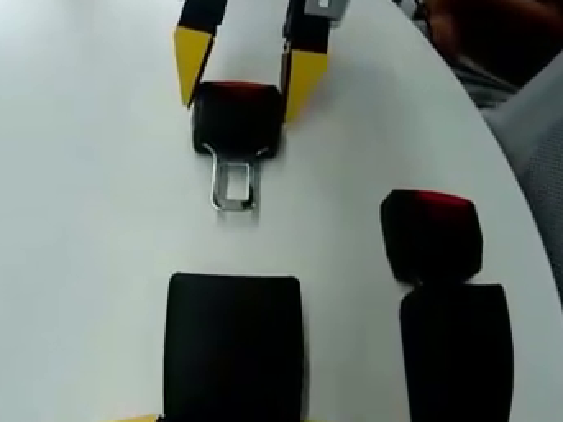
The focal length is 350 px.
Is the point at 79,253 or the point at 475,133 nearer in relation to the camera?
the point at 79,253

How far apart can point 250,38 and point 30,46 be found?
0.23m

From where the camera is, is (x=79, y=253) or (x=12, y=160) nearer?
(x=79, y=253)

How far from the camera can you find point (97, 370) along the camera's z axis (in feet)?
0.41

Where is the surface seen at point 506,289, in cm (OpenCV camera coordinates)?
(14.8, 4.4, 18.7)

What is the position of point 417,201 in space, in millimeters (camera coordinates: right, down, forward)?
(70, -6, 169)

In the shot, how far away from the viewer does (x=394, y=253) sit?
0.542 feet

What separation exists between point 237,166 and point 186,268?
68 mm

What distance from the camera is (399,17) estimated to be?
39.7cm

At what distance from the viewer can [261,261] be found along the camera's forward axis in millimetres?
167

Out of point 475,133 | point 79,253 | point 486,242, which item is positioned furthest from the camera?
point 475,133

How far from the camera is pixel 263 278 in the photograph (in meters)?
0.12

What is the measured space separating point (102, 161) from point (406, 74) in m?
0.27

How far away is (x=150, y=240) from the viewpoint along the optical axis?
163mm

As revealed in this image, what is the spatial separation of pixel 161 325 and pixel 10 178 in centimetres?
14.1

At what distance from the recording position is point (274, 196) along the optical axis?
19.1 cm

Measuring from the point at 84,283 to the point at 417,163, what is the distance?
0.714ft

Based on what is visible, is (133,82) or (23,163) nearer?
(23,163)

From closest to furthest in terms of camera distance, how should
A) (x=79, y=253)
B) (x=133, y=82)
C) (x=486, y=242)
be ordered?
(x=79, y=253) < (x=486, y=242) < (x=133, y=82)

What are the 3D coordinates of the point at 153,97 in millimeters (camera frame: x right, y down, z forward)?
(-86, -82, 224)

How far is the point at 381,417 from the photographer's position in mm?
134

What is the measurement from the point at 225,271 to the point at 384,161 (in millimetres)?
129

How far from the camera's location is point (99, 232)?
0.16 m
